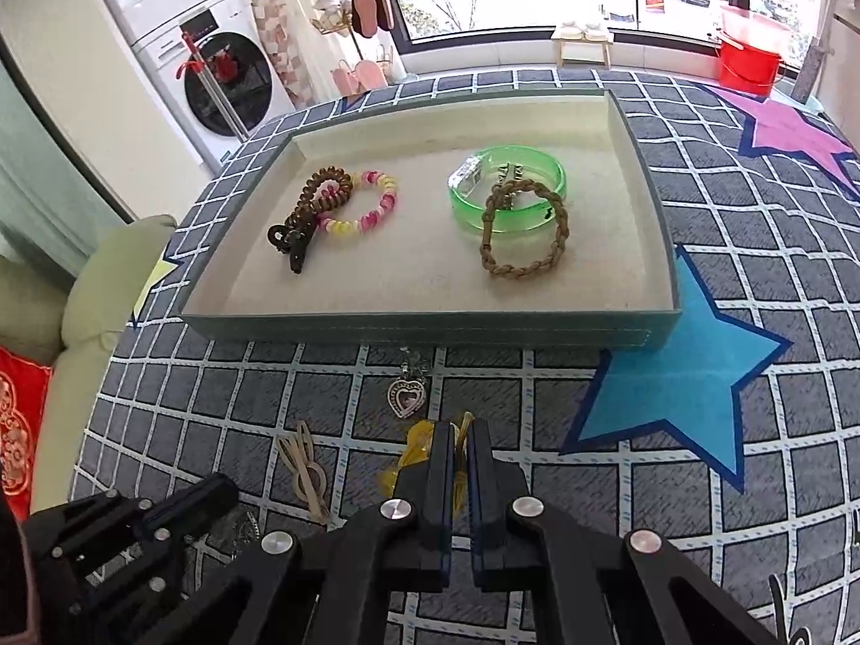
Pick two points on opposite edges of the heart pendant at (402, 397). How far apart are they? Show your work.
True span: about 1.9 cm
Edge pixels: (390, 406), (423, 384)
Span in the image = sqrt((423 - 390)^2 + (406 - 384)^2) = 40 px
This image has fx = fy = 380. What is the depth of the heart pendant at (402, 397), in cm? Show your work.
Distance = focal length * true span / span in the image = 380 * 1.9 / 40 = 18.1 cm
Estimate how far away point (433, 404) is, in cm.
17.9
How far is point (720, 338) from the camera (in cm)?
16.2
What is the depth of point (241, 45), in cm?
110.0
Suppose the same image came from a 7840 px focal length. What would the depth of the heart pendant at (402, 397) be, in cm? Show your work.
Distance = focal length * true span / span in the image = 7840 * 1.9 / 40 = 372.4 cm
